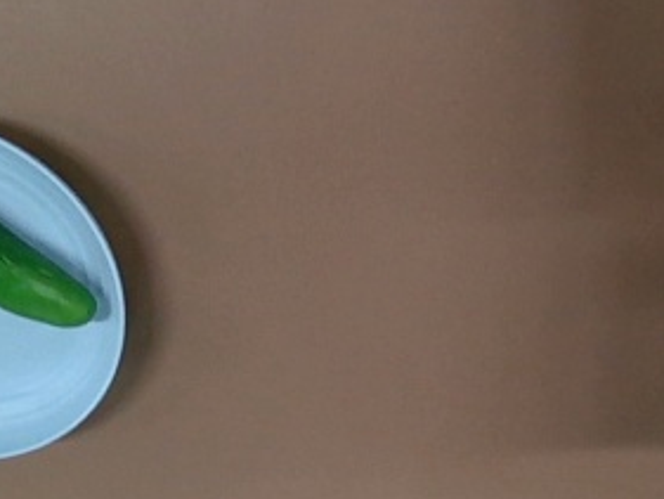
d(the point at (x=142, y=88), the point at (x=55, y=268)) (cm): 12
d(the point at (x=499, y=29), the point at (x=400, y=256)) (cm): 15
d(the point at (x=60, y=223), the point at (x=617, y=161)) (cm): 34
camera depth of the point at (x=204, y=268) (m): 0.59
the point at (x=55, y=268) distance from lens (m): 0.59
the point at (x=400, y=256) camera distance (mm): 574
